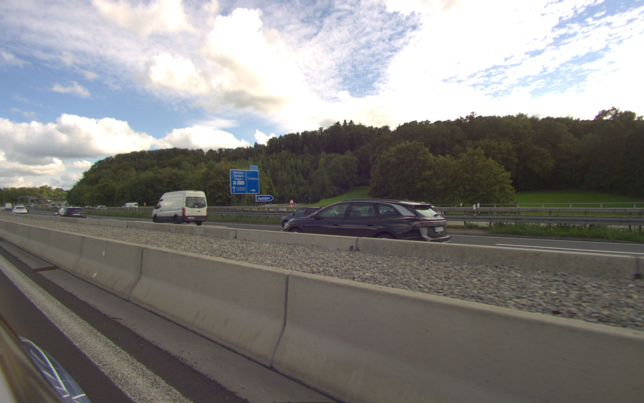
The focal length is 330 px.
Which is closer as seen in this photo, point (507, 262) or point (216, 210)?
point (507, 262)

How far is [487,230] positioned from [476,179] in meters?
33.5

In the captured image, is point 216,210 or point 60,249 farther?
point 216,210

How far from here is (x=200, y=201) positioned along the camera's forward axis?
22439mm

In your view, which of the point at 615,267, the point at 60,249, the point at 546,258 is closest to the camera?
the point at 615,267

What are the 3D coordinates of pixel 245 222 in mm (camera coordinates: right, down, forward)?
(-6707, 2004, 31309)

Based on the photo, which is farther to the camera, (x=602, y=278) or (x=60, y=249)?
(x=60, y=249)

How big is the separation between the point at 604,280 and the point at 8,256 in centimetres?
1454

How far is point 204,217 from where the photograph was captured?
2240 centimetres

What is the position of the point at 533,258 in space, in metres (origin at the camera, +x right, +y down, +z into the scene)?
(2.60, 0.68, 4.00)

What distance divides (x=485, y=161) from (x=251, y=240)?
3783 cm

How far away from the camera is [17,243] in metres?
13.1

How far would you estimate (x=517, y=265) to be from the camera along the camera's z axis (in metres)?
4.09

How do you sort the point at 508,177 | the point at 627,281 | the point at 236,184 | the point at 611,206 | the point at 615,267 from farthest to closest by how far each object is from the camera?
the point at 611,206 → the point at 236,184 → the point at 508,177 → the point at 615,267 → the point at 627,281

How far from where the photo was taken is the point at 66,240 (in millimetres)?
8657

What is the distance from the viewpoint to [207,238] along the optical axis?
806 centimetres

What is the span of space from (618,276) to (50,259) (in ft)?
38.7

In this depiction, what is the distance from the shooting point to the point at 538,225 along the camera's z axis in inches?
240

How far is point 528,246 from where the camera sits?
13.4 feet

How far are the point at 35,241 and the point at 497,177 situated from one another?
38.6 metres

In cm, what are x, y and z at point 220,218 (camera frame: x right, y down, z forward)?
(-671, 121, 2332)

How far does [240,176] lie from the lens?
194 feet

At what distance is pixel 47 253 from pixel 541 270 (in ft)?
38.9
